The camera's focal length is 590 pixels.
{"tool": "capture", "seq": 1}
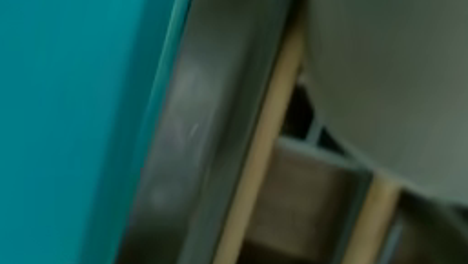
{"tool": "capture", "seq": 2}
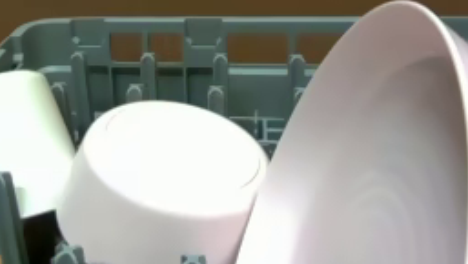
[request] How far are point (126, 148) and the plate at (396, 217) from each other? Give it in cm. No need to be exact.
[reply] 13 centimetres.
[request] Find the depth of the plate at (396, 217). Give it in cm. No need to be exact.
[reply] 23 centimetres.
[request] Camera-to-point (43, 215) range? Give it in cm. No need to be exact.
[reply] 33 centimetres.
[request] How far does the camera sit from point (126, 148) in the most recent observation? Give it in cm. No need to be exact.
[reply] 30 centimetres.
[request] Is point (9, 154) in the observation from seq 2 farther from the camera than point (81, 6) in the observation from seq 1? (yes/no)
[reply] Yes.
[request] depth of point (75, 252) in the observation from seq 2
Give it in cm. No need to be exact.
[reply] 25 centimetres.
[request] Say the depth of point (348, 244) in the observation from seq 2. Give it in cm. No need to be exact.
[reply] 25 centimetres.
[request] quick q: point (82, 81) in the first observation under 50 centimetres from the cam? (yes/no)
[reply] Yes.
